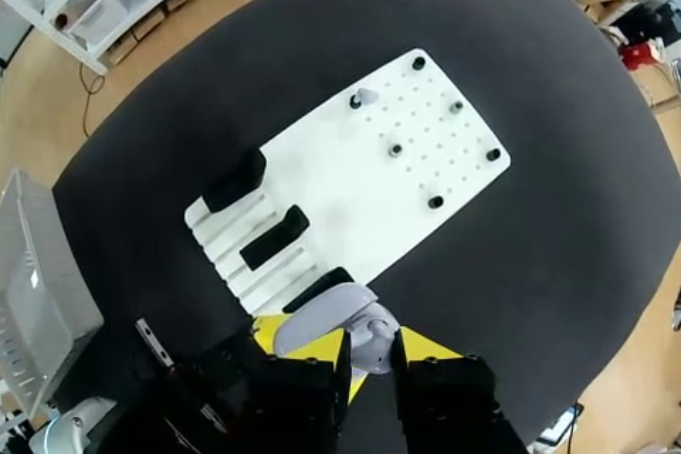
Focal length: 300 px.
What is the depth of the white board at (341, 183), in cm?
27.7
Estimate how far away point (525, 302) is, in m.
0.294
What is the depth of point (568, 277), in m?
0.304
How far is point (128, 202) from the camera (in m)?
0.240
